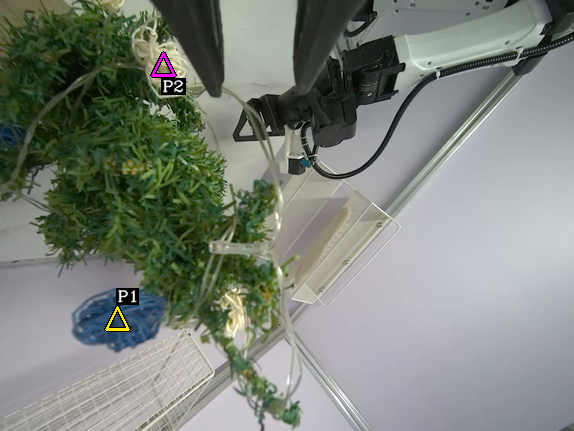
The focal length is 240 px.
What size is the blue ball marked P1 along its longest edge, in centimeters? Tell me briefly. My estimate is 3 centimeters.
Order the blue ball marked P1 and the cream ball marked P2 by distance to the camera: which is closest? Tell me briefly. The blue ball is the nearer one.
